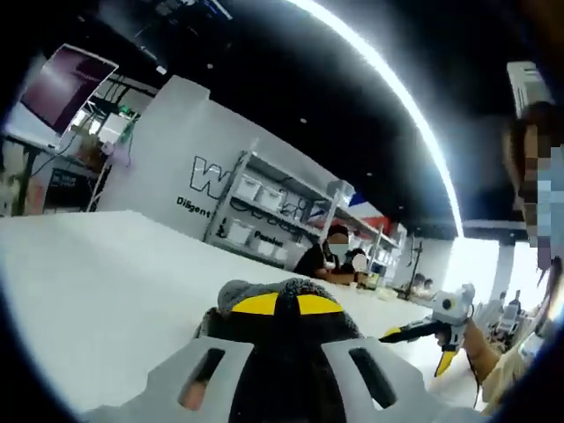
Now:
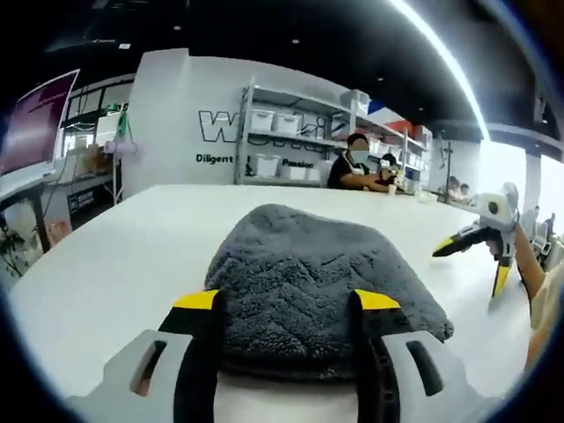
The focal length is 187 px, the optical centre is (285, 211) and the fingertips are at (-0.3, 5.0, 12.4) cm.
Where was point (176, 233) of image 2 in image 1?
[148, 275]
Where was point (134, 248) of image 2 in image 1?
[109, 273]
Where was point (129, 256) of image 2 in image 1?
[104, 279]
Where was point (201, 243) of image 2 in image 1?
[170, 292]
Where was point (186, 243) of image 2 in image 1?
[156, 289]
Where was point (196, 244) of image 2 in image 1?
[166, 292]
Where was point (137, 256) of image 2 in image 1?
[111, 283]
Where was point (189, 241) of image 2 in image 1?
[159, 288]
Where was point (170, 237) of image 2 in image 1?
[142, 277]
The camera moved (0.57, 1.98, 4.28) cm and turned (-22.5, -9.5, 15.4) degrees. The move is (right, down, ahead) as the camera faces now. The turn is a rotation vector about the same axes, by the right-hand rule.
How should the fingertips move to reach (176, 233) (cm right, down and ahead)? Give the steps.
Match in image 1: (148, 275)
Lens distortion: too large to triangulate
Estimated depth ≈ 29.2 cm
Right of the camera ≈ -19.3 cm
Down from the camera ≈ 4.0 cm
From the fingertips = (right, down, depth) − fingertips = (-19.3, 4.0, 29.2) − (-0.3, 5.0, 12.4) = (-19.0, -1.0, 16.8) cm
Between the fingers? no
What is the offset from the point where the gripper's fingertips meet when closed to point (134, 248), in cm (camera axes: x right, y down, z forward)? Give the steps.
Match in image 1: (109, 273)
Lens distortion: too large to triangulate
Estimated depth ≈ 21.5 cm
Right of the camera ≈ -23.3 cm
Down from the camera ≈ 5.7 cm
From the fingertips = (right, down, depth) − fingertips = (-23.3, 5.7, 21.5) − (-0.3, 5.0, 12.4) = (-23.0, 0.7, 9.1) cm
Between the fingers? no
